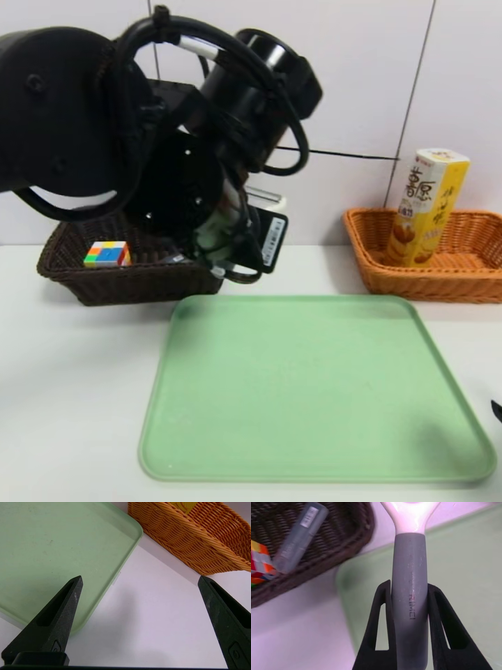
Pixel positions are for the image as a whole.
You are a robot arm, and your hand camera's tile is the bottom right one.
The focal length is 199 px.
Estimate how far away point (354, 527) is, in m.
0.328
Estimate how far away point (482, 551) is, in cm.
30.2
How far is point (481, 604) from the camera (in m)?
0.292
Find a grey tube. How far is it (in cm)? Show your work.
Pixel: (300, 536)
Edges: (279, 572), (319, 503)
Apparent span = sqrt((319 - 279)^2 + (572 - 503)^2) = 80 px
True span: about 12.7 cm
Distance from the camera = focal length * true span / apparent span = 199 * 12.7 / 80 = 31.6 cm
